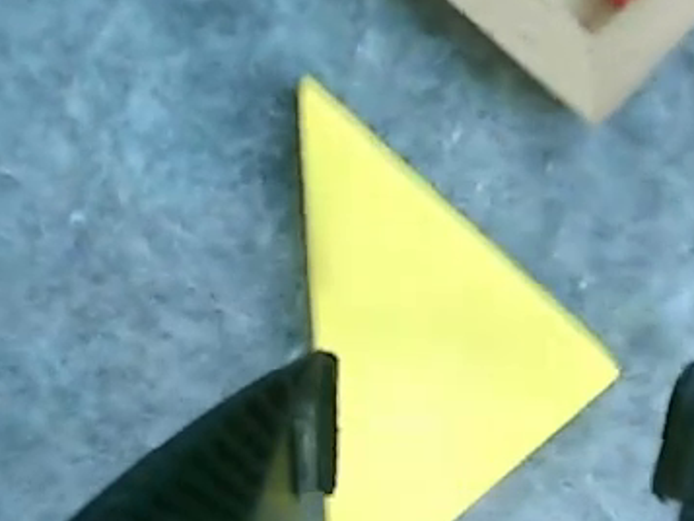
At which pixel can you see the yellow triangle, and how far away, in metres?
(428, 312), 0.135 metres

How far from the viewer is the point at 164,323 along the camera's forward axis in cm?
14.5

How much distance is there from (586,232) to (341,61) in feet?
0.154

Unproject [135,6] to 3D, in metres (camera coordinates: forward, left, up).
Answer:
(0.127, 0.031, 0.037)

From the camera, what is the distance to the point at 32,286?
143mm

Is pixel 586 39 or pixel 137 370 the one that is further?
pixel 137 370

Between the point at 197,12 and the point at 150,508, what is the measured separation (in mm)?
70

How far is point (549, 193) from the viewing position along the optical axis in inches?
5.31

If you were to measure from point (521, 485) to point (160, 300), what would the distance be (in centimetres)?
7.0

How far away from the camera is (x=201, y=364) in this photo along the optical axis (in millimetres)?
148

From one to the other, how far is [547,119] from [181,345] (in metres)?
0.069

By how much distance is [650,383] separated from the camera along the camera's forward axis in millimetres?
146

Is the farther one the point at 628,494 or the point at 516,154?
the point at 628,494

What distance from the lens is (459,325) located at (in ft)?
0.446

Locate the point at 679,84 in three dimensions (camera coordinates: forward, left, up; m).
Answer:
(0.128, -0.050, 0.026)

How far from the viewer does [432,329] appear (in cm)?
13.6

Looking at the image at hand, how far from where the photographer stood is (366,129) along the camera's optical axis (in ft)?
0.428

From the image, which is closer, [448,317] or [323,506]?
[448,317]
